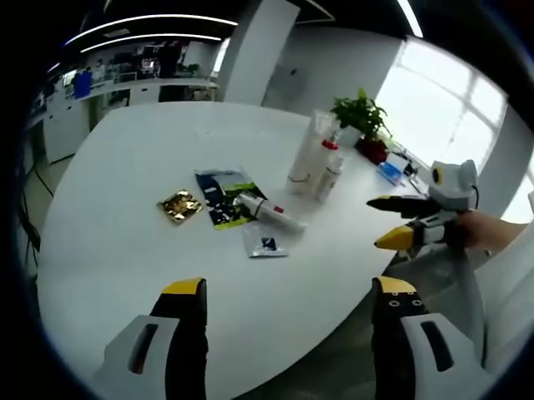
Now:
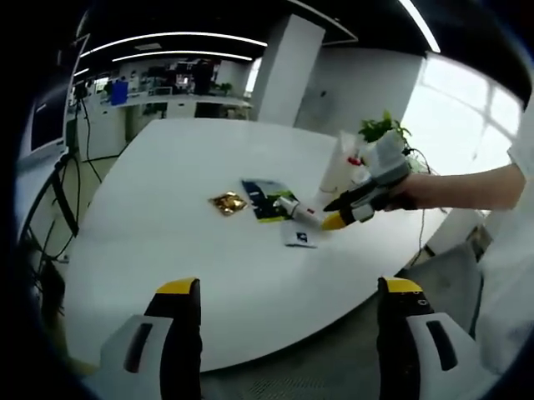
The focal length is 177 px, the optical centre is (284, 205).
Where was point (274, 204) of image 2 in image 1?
[234, 202]
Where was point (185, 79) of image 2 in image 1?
[151, 63]
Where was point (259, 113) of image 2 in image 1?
[225, 93]
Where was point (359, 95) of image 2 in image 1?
[331, 74]
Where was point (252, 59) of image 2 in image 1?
[221, 39]
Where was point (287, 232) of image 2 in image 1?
[251, 238]
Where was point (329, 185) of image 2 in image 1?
[301, 173]
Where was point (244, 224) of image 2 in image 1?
[199, 233]
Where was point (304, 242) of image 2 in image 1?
[271, 250]
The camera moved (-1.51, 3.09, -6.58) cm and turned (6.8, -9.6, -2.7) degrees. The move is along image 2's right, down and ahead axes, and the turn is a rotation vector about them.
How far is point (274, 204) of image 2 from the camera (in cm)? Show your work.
Same point in image 1: (234, 202)
Lens distortion: small
Without the rotation = (234, 202) rotated by (-6.8, 9.6, 2.7) degrees = (264, 221)
Disparity in y = 221 - 204 = 17 px
Pixels from centre = 221 - 205 = 16 px
Depth = (focal length * move down - pixels from centre * move ahead) / disparity = (177 * 3.09 - 16 * (-6.58)) / 17 = (546.93 - (-105.28)) / 17 = 652.21 / 17 = 38.4 cm
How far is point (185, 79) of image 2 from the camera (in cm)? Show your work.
Same point in image 1: (151, 63)
Lens distortion: too large to triangulate
Depth by eye: about 313.3 cm
